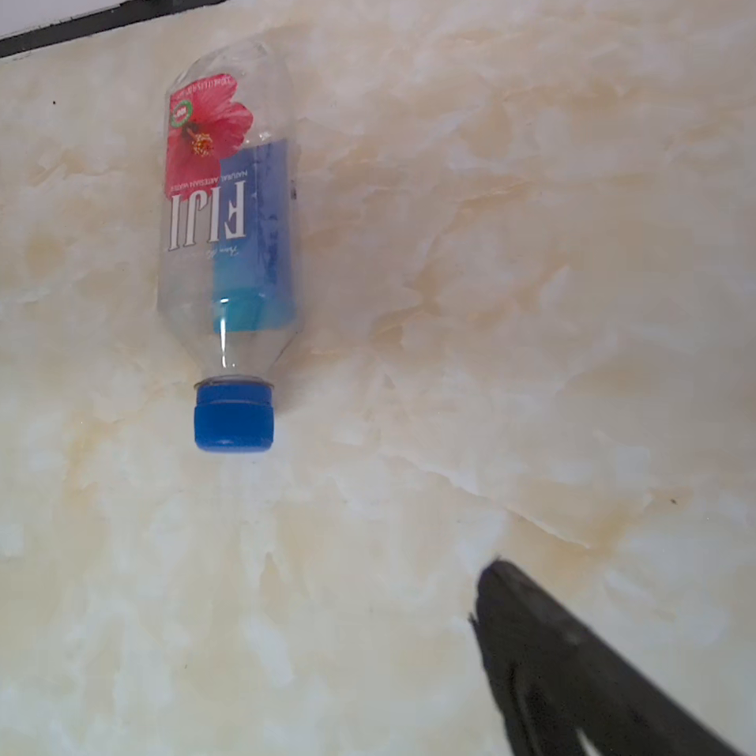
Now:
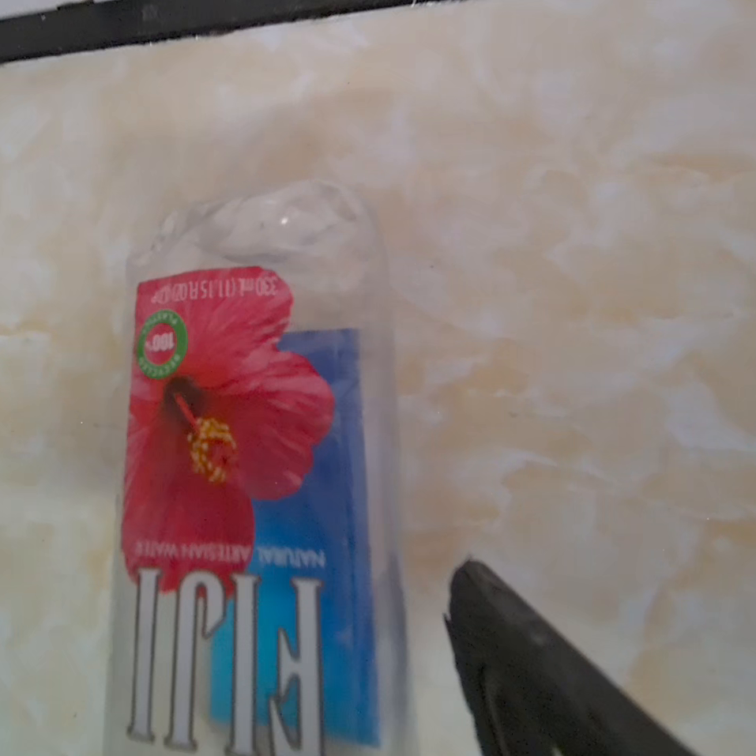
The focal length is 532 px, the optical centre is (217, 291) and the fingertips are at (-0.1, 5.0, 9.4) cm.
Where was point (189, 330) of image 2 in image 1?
[192, 103]
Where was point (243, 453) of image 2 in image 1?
[215, 143]
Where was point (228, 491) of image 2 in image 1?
[209, 159]
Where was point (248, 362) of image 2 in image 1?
[218, 109]
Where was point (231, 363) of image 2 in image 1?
[211, 110]
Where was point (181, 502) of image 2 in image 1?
[189, 167]
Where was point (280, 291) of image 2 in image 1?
[232, 81]
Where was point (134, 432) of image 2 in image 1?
[169, 151]
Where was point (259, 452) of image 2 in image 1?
[222, 141]
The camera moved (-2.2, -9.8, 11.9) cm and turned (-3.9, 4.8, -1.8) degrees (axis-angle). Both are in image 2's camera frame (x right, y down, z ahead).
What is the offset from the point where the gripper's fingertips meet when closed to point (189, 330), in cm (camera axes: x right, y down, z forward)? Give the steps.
Same point in image 1: (192, 103)
Lens distortion: small, but non-square pixels can throw off triangulation
Depth ≈ 10.3 cm
Right of the camera = (x - centre x) × depth / focal length = (189 - 217) × 10.3 / 532 = -0.5 cm
Down from the camera = (y - centre y) × depth / focal length = (330 - 291) × 10.3 / 532 = 0.8 cm
From the fingertips = (right, down, depth) - fingertips = (-0.5, 0.8, 10.3) - (-0.1, 5.0, 9.4) = (-0.4, -4.2, 0.9) cm
If I closed now, would that point be between the fingertips? no
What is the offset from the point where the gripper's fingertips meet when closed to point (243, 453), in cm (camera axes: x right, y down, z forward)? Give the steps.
Same point in image 1: (215, 143)
Lens distortion: small, but non-square pixels can throw off triangulation
Depth ≈ 9.4 cm
Right of the camera ≈ 0.5 cm
Down from the camera ≈ 2.7 cm
From the fingertips = (right, down, depth) - fingertips = (0.5, 2.7, 9.4) - (-0.1, 5.0, 9.4) = (0.6, -2.3, 0.0) cm
If I closed now, would that point be between the fingertips? no
